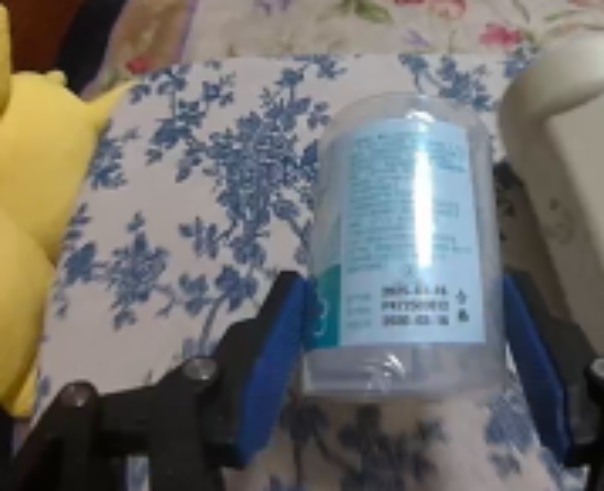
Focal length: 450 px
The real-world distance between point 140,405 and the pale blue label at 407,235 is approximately 7.5 cm.
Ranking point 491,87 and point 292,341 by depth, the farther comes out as point 491,87.
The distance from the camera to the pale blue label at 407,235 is 10.9 cm.
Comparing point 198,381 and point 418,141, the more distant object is point 418,141.
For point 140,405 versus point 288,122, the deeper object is point 288,122.
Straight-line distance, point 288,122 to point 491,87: 13.3 cm.
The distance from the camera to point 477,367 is 9.6 cm.
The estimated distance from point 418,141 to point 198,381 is 8.4 cm.
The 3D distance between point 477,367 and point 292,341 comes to 4.5 cm.
